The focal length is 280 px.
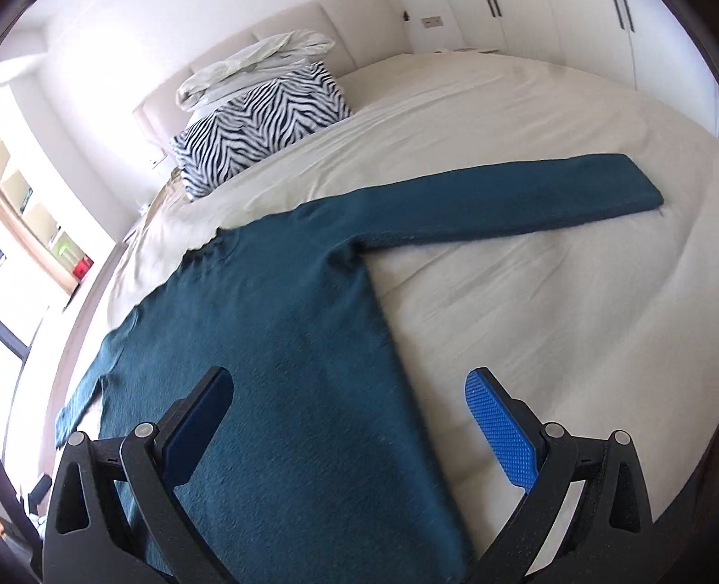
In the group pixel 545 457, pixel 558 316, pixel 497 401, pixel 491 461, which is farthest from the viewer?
pixel 558 316

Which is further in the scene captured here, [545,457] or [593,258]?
[593,258]

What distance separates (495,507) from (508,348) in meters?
0.11

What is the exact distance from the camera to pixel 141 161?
1500 millimetres

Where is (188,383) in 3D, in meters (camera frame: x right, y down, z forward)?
(-0.165, 0.090, 0.229)

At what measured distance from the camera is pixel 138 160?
4.887 ft

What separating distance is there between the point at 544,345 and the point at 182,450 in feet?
0.72

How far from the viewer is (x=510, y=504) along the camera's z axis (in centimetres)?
11.6

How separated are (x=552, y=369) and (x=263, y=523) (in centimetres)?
23.2

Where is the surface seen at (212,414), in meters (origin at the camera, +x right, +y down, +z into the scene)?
(-0.053, 0.045, 0.087)

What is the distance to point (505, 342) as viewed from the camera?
18.5 centimetres

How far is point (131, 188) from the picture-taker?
1.61 meters

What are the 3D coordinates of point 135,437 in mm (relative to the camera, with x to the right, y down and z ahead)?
(-65, 44, 55)

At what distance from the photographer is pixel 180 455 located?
6.2 cm

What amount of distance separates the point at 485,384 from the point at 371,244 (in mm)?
190

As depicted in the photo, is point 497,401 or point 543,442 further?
point 497,401

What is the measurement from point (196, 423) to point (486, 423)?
10.4cm

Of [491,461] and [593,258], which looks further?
[593,258]

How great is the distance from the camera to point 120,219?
5.062 ft

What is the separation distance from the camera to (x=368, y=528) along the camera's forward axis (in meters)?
0.13

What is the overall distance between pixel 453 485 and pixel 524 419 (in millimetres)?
104

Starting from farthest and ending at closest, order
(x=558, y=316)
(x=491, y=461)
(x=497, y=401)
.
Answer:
(x=558, y=316)
(x=491, y=461)
(x=497, y=401)

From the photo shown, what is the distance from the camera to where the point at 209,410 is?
8.5cm
